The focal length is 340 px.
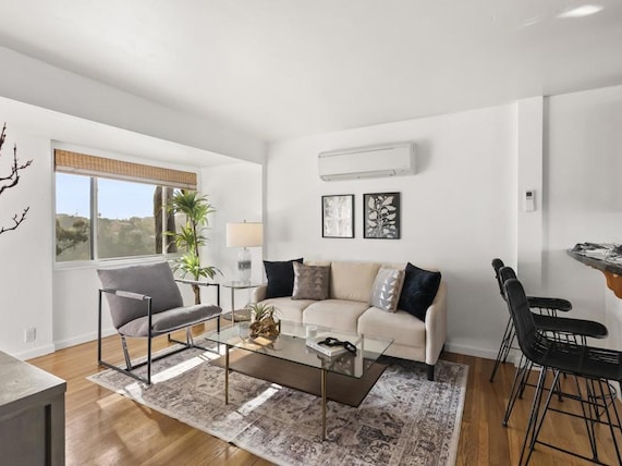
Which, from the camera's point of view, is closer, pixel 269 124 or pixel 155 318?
pixel 155 318

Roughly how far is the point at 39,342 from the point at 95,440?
6.03ft

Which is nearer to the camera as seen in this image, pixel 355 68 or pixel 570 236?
pixel 355 68

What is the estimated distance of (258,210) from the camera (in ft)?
15.1

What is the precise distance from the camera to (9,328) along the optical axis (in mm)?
3065

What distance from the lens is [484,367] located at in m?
3.10

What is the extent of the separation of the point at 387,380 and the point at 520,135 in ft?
8.24

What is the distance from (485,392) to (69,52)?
3889mm

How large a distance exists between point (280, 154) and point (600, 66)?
10.8 feet

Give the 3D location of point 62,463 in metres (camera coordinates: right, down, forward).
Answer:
(-0.72, 0.67, 0.97)

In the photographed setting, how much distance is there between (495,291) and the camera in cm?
333

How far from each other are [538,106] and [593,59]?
66 cm

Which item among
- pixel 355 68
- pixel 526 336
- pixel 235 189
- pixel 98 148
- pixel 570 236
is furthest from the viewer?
pixel 235 189

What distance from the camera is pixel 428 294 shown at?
2.98m

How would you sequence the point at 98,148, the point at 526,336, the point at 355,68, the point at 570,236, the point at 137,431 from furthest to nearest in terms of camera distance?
the point at 98,148 → the point at 570,236 → the point at 355,68 → the point at 137,431 → the point at 526,336

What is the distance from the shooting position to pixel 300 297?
3687 mm

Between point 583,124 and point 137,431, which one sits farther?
point 583,124

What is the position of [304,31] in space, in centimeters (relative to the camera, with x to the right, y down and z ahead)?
(-4, -123, 206)

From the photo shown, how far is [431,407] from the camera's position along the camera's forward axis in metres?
2.39

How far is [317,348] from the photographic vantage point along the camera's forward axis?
7.71 feet

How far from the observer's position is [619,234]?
2.83 meters

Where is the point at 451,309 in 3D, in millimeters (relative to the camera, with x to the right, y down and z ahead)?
(1459, 797, 3526)

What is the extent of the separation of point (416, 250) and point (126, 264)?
346 centimetres
